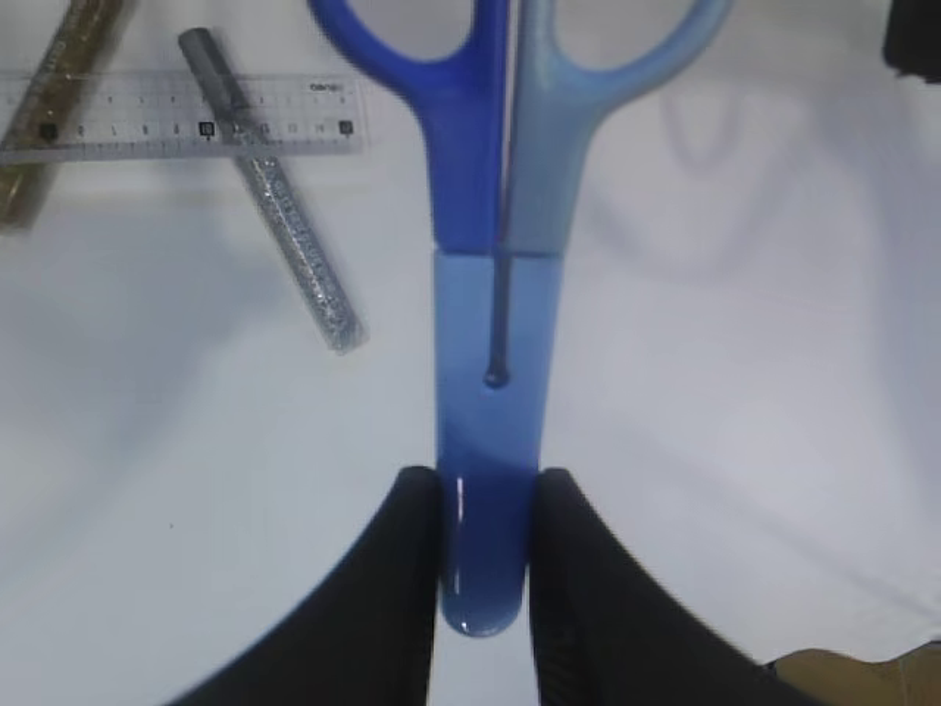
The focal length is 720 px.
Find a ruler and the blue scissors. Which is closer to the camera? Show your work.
Ruler: pixel (133, 116), depth ~ 25.6 cm
Blue scissors: pixel (502, 246), depth ~ 9.5 cm
Depths: 9.5 < 25.6
Answer: blue scissors
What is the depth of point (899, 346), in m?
0.38
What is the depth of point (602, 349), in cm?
32.3
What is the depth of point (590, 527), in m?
0.10
